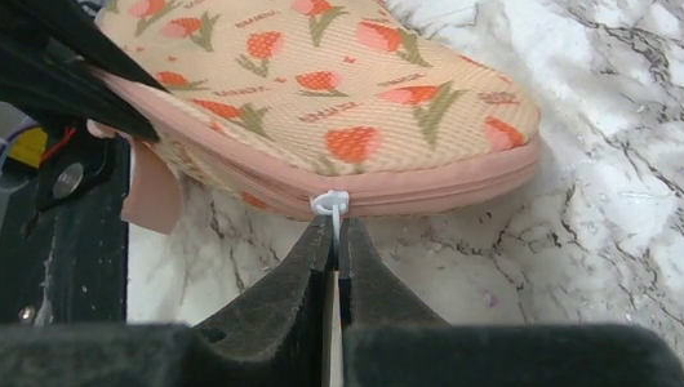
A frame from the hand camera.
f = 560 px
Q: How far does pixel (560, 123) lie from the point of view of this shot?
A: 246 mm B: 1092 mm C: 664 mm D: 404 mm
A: A
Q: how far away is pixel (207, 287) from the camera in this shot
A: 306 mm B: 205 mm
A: A
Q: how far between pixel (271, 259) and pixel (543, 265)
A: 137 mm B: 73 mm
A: A
